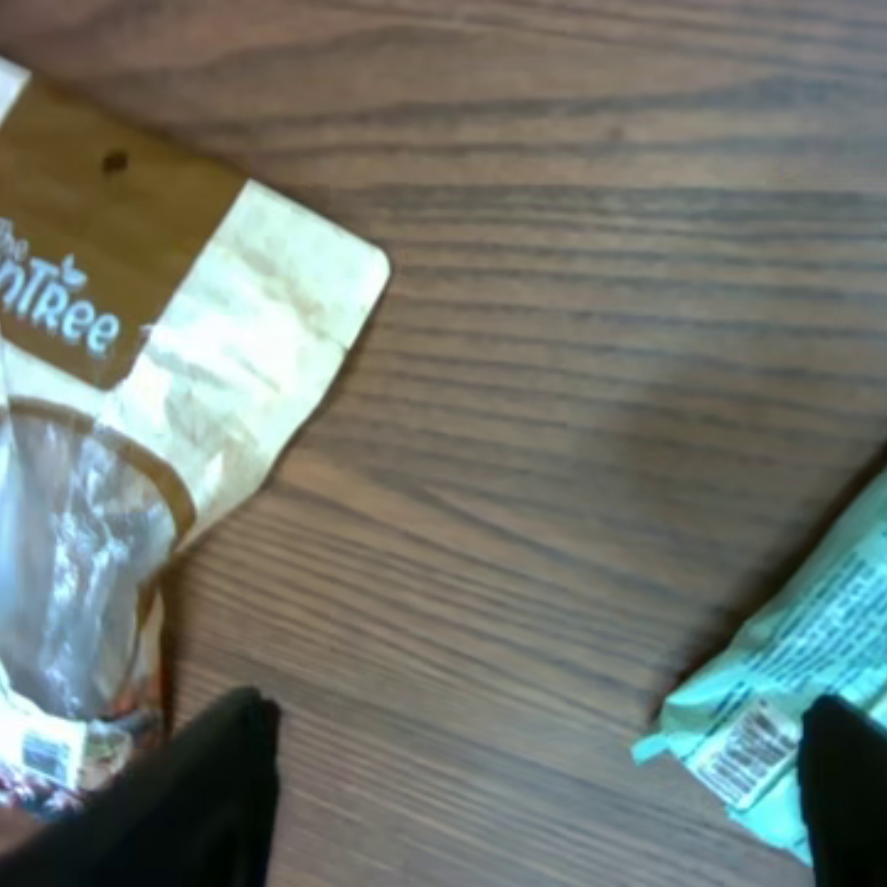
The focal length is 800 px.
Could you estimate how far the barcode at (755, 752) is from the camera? It's roughly 0.192 metres from the lens.
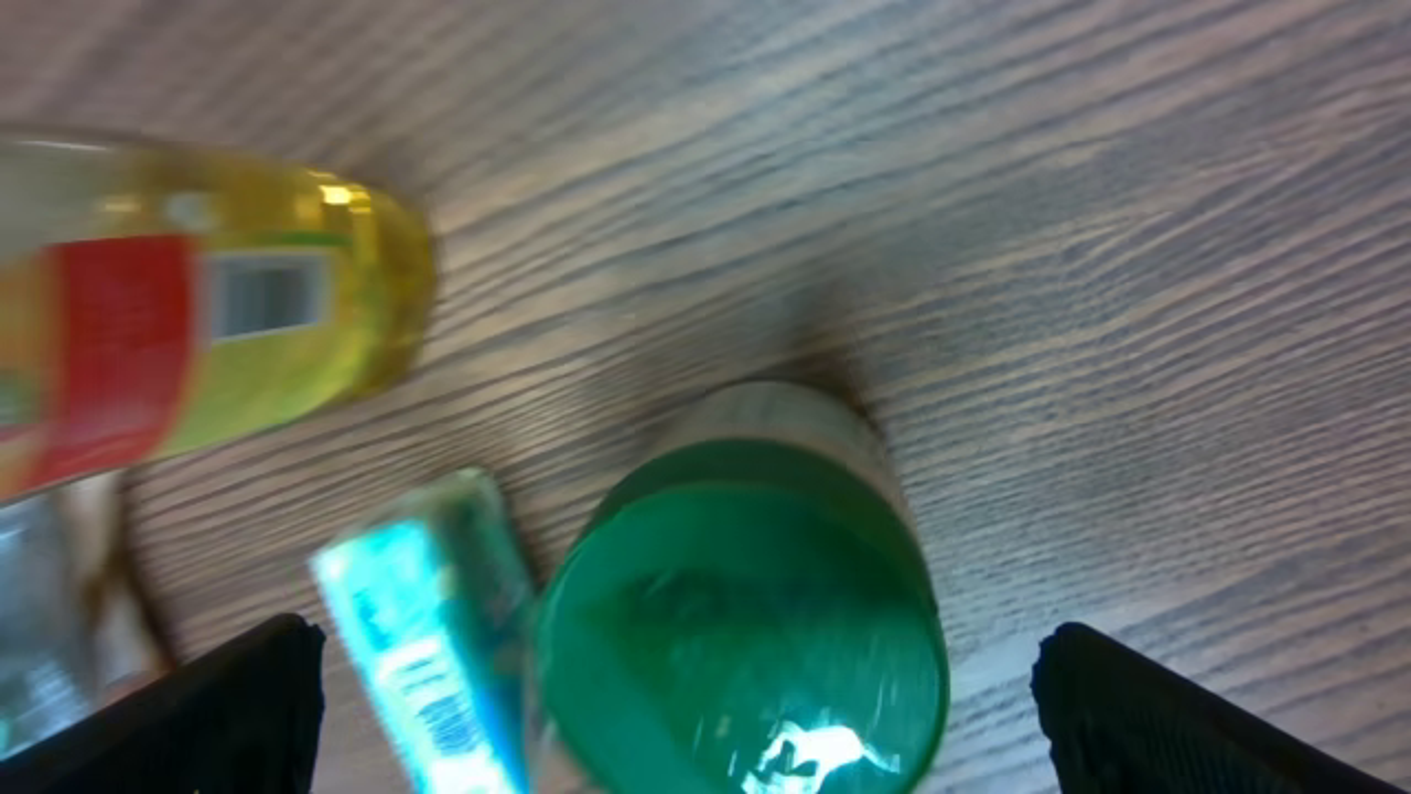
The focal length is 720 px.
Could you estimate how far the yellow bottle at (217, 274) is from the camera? It's roughly 0.127 metres from the lens.
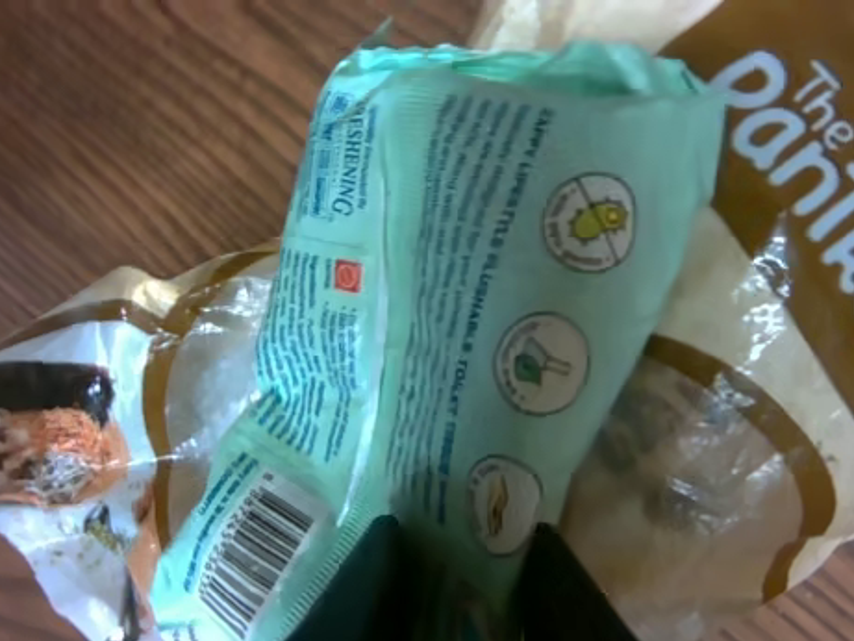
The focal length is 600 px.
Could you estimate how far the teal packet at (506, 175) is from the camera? It's roughly 0.083 metres from the lens.
